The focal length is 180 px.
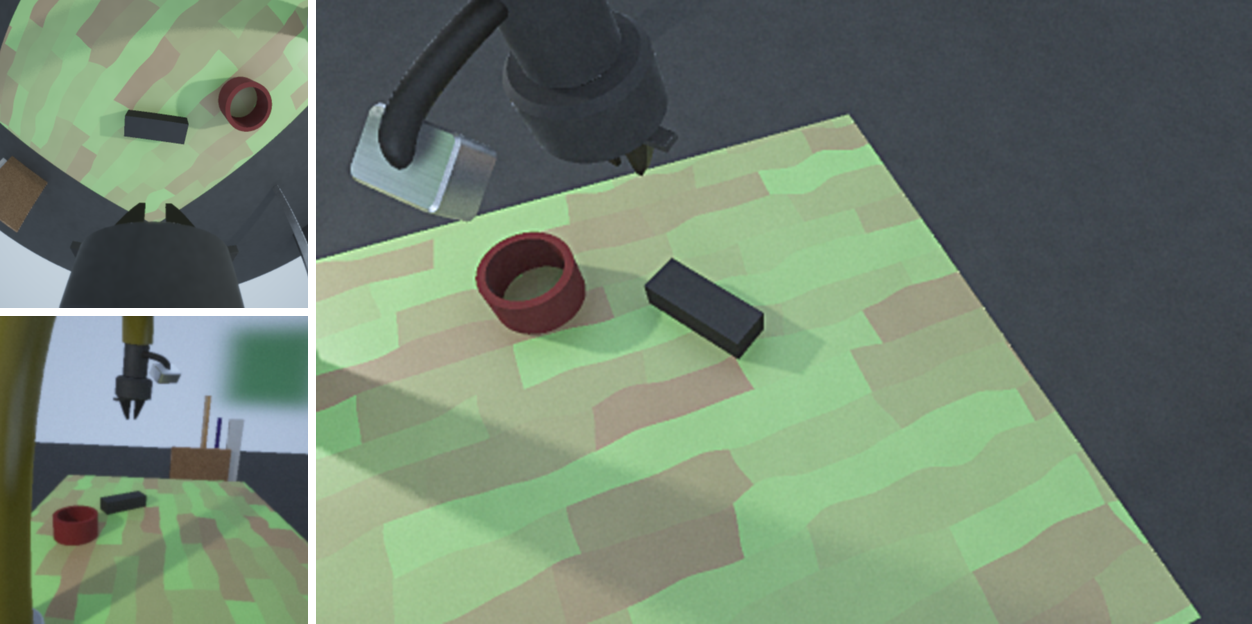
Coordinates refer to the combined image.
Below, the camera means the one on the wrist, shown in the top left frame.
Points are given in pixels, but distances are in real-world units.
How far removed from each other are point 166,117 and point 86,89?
16.9cm

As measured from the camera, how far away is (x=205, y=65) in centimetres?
28.2

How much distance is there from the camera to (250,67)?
0.893 ft

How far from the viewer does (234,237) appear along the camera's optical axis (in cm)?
185.9

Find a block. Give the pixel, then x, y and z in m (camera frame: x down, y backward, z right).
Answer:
(155,126), at (-0.050, -0.322, 0.003)

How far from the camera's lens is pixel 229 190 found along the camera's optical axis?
55.23 inches

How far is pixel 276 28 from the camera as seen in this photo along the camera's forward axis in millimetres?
218

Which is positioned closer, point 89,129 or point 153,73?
point 153,73

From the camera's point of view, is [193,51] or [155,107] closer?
[193,51]

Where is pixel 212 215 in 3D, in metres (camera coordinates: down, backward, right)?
(0.601, -1.605, 0.572)

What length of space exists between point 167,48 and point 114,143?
22.5 cm

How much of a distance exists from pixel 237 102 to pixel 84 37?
318 mm

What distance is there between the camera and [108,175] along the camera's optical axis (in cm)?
44.2

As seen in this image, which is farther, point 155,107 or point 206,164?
point 206,164

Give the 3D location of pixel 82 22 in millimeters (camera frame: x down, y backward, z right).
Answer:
(-241, -243, -131)

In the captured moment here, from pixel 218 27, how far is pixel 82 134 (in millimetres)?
354

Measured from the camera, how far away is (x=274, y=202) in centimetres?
148.7

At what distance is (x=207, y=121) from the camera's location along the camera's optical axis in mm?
344
